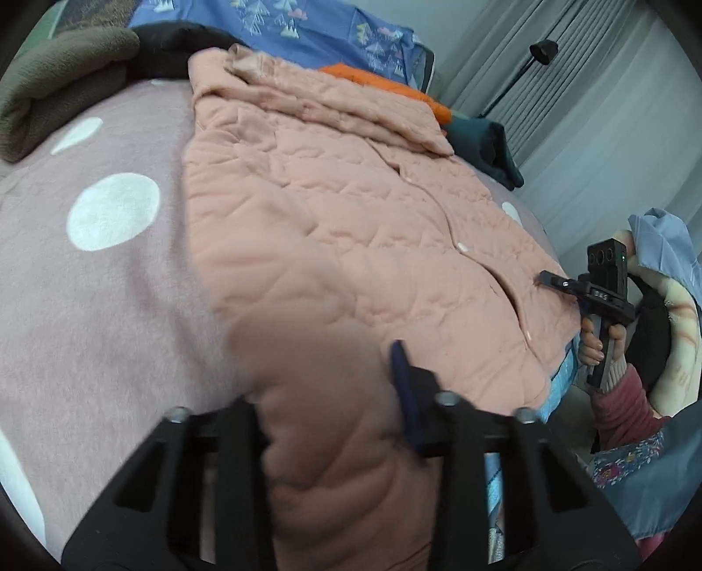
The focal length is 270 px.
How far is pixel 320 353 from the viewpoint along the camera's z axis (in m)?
0.095

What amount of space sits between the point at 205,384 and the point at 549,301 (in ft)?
1.192

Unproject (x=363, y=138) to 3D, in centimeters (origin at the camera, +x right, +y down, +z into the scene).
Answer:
(1.5, -18.5, 31.6)

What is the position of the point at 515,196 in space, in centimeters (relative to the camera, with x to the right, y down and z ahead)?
(44.8, -22.8, 61.4)

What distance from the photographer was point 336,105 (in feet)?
0.925

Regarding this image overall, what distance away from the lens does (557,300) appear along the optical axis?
28.7cm

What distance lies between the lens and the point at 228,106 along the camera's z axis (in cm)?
18.7

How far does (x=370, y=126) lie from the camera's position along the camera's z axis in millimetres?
315

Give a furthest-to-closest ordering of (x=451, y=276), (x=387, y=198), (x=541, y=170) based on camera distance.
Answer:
(x=541, y=170) → (x=387, y=198) → (x=451, y=276)

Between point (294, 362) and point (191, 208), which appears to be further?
point (191, 208)

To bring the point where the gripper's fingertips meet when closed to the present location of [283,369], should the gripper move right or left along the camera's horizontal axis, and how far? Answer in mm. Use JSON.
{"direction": "left", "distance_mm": 23}

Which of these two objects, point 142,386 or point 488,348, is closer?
point 142,386

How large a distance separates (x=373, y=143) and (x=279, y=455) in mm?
342

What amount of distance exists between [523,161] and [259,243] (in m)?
1.490

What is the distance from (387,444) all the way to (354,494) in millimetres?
23

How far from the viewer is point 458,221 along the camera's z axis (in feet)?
0.908

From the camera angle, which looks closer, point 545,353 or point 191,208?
point 191,208

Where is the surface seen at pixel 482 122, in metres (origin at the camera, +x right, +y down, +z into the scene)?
(0.339, -0.408, 0.549)

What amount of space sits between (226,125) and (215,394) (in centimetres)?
18.8

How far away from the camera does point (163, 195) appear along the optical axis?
13.7 cm

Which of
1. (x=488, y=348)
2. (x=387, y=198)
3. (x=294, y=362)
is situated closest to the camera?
(x=294, y=362)

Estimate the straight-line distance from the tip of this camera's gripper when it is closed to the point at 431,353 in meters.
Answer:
0.046

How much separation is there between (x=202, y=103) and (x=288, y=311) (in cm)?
22.8

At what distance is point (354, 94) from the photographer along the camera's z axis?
0.313m

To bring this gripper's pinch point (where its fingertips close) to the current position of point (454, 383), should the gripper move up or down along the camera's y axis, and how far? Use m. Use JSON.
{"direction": "down", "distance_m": 0.022}

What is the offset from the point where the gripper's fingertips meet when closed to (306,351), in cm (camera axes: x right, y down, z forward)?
(-1.6, -0.9, -3.7)

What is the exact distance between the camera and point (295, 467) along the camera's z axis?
7.0cm
